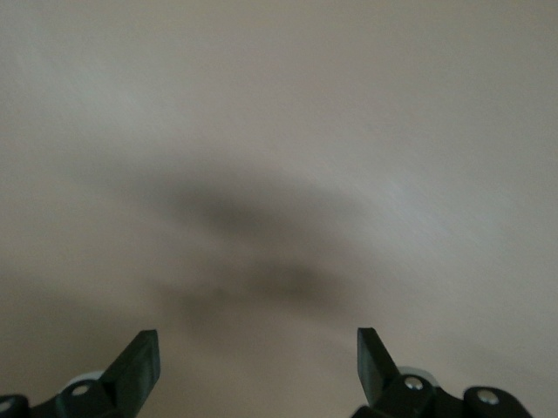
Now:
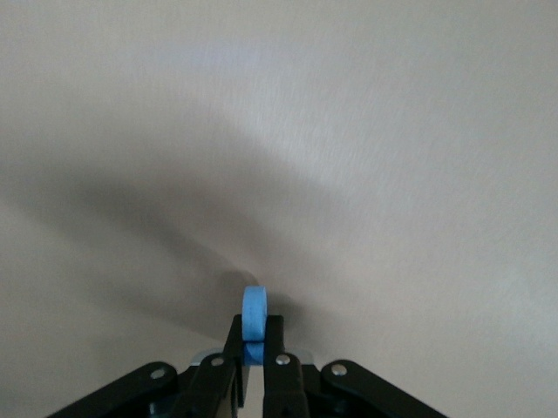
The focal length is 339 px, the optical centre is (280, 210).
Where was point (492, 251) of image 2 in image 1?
out of view
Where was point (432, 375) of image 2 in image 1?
out of view
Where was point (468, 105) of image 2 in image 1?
out of view
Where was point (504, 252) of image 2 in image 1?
out of view
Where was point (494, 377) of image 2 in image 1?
out of view
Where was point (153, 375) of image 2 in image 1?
on the gripper
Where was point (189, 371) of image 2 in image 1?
on the gripper
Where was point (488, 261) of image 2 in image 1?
out of view
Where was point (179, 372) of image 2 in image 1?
on the gripper
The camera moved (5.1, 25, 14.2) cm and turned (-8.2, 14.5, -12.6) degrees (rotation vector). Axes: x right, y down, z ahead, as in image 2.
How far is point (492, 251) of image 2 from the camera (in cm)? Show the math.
In image 1: out of view, so can't triangulate
Depth by eye ≈ 16.3 cm
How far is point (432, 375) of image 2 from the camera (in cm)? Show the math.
In image 1: out of view, so can't triangulate
Depth by eye ≈ 17.1 cm
